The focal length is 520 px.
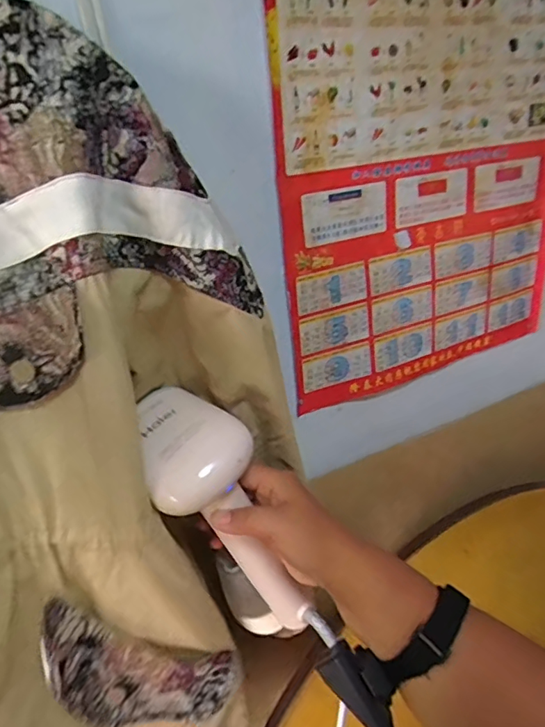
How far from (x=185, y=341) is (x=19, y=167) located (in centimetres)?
17.9

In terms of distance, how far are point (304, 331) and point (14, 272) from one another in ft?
1.04

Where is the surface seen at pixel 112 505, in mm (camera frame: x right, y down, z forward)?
(-116, 103, 380)

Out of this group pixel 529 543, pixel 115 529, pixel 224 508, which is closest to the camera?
pixel 115 529

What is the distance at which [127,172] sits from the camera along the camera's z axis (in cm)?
37.1

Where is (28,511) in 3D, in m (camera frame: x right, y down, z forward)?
(-0.179, 0.109, 0.383)

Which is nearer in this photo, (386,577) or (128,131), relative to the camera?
(128,131)

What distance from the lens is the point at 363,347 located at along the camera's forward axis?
63.4 centimetres

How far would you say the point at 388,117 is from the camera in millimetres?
536

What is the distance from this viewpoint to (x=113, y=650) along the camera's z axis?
422 millimetres

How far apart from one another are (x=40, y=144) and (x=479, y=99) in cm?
47.4

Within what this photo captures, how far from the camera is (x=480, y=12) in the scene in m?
0.51

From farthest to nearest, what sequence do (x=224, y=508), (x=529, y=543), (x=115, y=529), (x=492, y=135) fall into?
(x=529, y=543) → (x=492, y=135) → (x=224, y=508) → (x=115, y=529)

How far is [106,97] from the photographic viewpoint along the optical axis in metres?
0.35

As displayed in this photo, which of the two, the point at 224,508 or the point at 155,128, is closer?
the point at 155,128

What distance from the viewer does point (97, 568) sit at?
0.40 metres

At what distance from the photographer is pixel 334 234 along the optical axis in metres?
0.57

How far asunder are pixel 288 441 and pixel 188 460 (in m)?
0.12

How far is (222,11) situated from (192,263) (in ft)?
0.71

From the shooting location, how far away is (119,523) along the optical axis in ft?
1.25

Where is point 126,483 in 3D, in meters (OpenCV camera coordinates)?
(-0.106, 0.087, 0.379)

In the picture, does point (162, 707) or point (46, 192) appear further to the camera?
point (162, 707)

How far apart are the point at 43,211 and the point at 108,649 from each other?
1.111 feet
